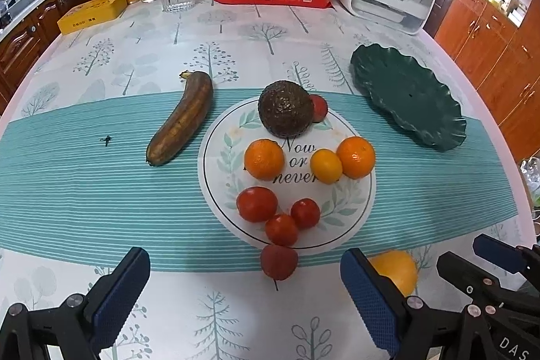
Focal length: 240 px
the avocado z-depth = 22.7 centimetres.
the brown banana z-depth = 24.4 centimetres.
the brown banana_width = 3.3 centimetres.
